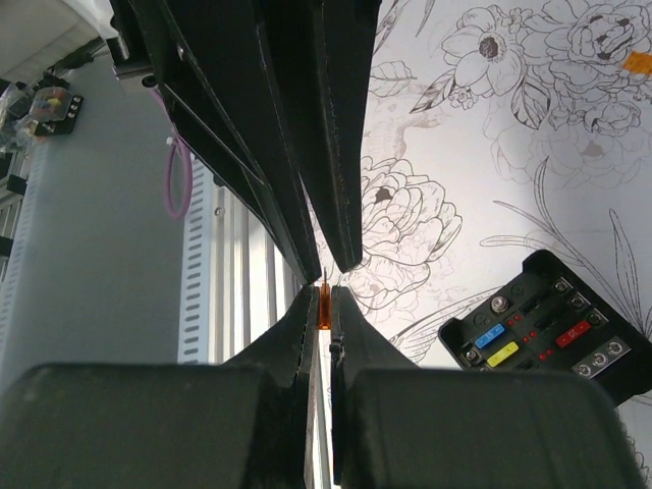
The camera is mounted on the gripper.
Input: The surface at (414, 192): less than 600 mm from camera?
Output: Yep.
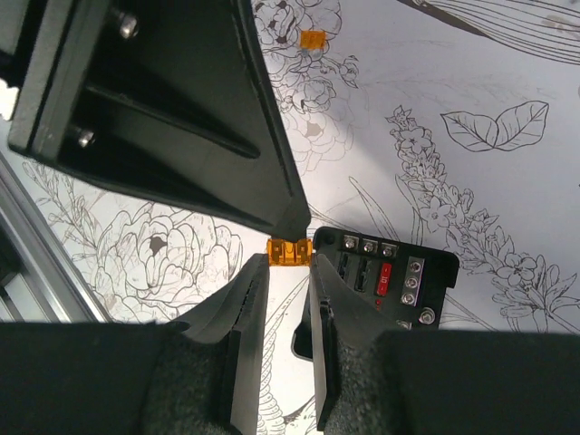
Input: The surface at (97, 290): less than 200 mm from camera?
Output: Nope.
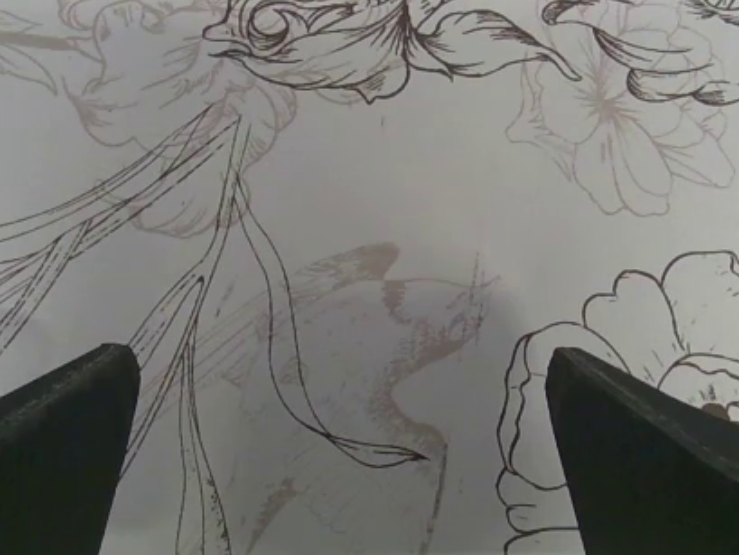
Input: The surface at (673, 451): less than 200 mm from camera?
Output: Yep.
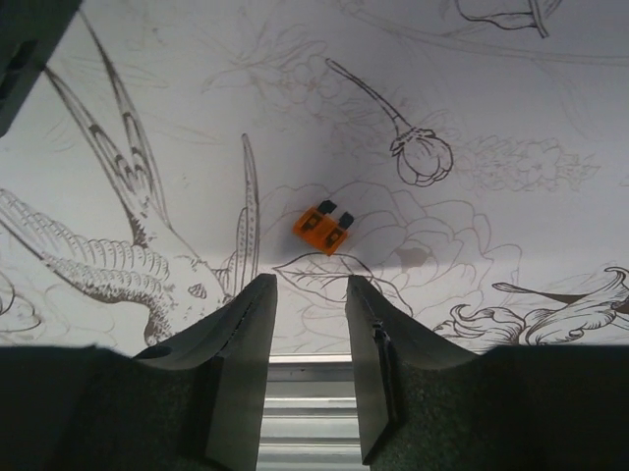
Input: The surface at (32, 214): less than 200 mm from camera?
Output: Yep.
